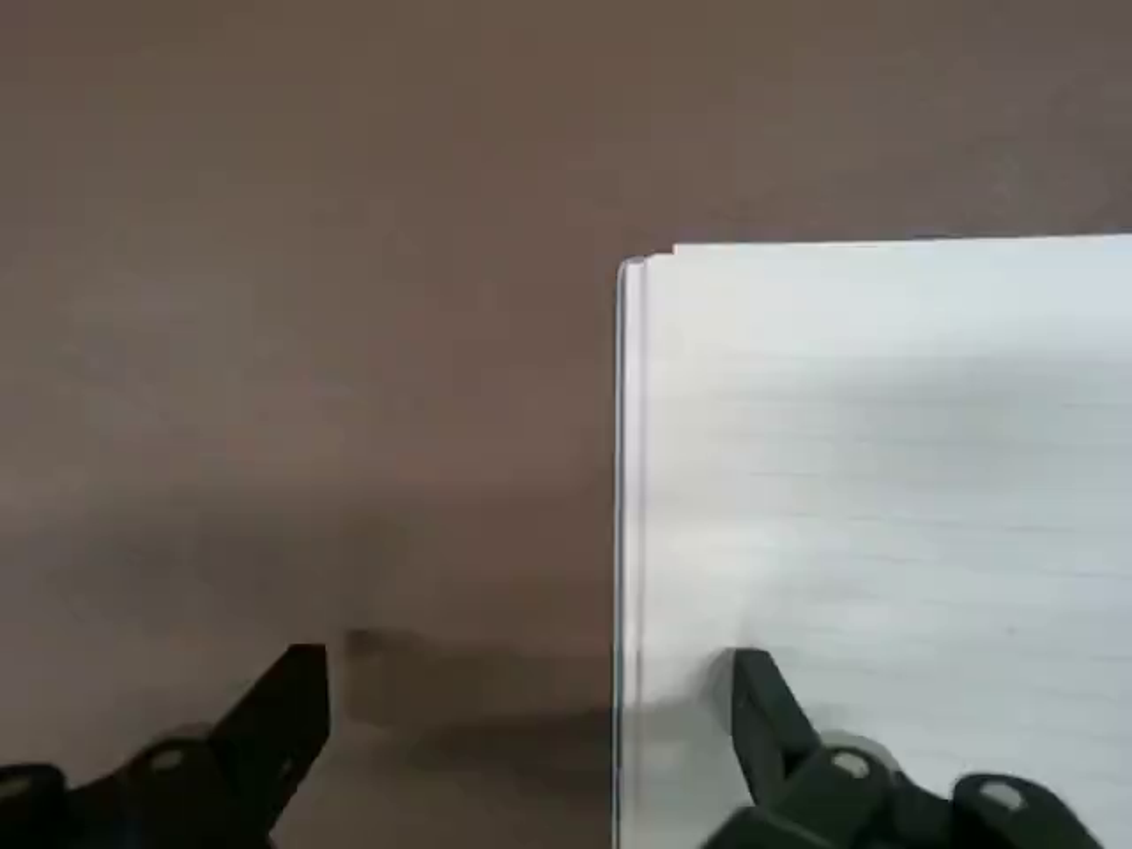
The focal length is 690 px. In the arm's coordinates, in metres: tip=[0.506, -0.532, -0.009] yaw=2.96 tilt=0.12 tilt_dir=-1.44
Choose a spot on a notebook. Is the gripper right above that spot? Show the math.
Notebook: at (874, 437)
Going straight down, the gripper lands at: (532, 656)
Error right in the image ≈ 0.071 m
Error up in the image ≈ 0.049 m
Image right, in the arm's axes = (cos(yaw), sin(yaw)) = (cos(2.96), sin(2.96)) = (-0.984, 0.181)
Image up, in the arm's axes = (-sin(yaw), cos(yaw)) = (-0.181, -0.984)
Move = error right × image right + error up × image up = 0.071 × (-0.984, 0.181) + 0.049 × (-0.181, -0.984) = (-0.079, -0.035) m
Target = tip + move = (0.506, -0.532) + (-0.079, -0.035) = (0.427, -0.567) m
Distance to move = √((-0.079)² + (-0.035)²) = 0.086 m
Lined up (within 0.02 m)? 0.086 ≥ 0.02, so no
